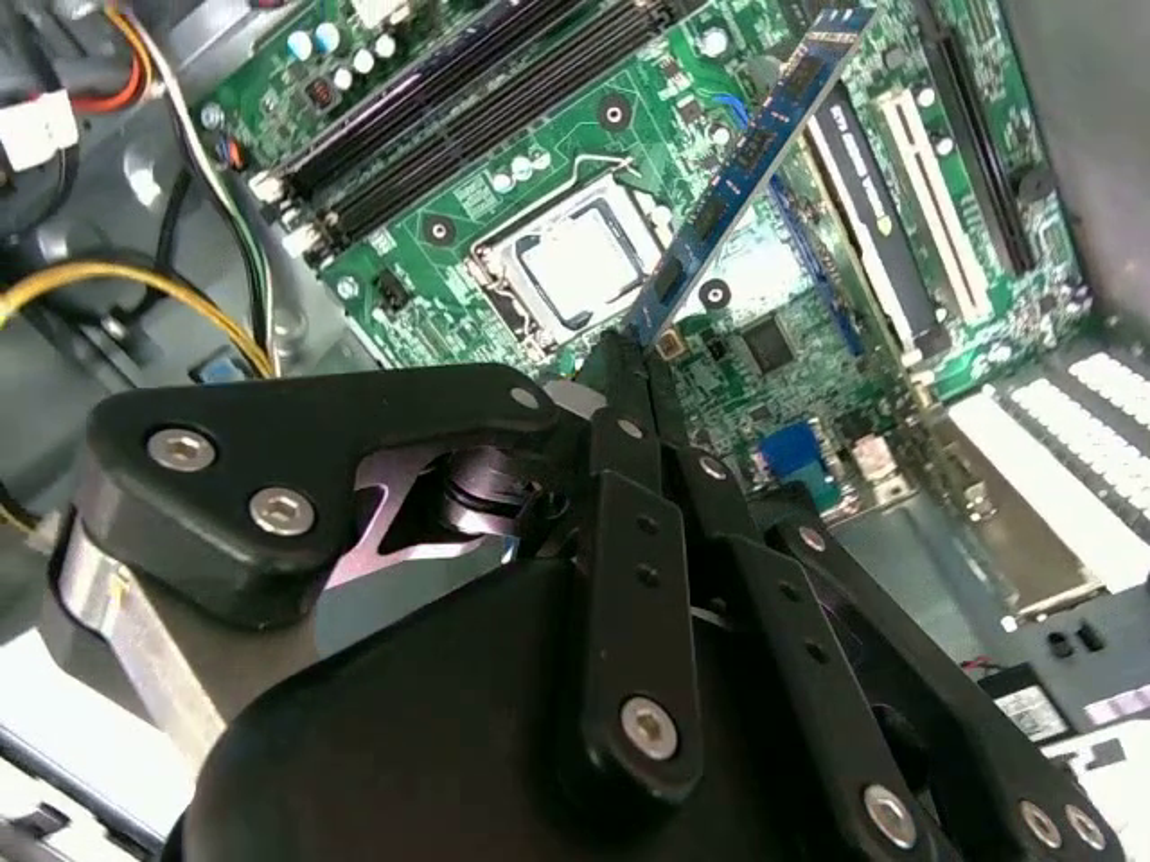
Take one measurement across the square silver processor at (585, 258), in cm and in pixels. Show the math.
Real size: about 5.5 cm
Endpoints: (521, 302), (645, 219)
Size in pixels = sqrt((645 - 521)^2 + (302 - 219)^2) = 149 px
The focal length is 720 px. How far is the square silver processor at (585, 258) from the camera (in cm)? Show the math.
Depth = focal length * real size / size in pixels = 720 * 5.5 / 149 = 26.6 cm
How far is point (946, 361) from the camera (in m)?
0.281
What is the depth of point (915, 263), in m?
0.193
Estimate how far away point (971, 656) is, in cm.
19.6
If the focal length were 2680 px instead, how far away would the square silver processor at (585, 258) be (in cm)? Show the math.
Depth = focal length * real size / size in pixels = 2680 * 5.5 / 149 = 98.9 cm
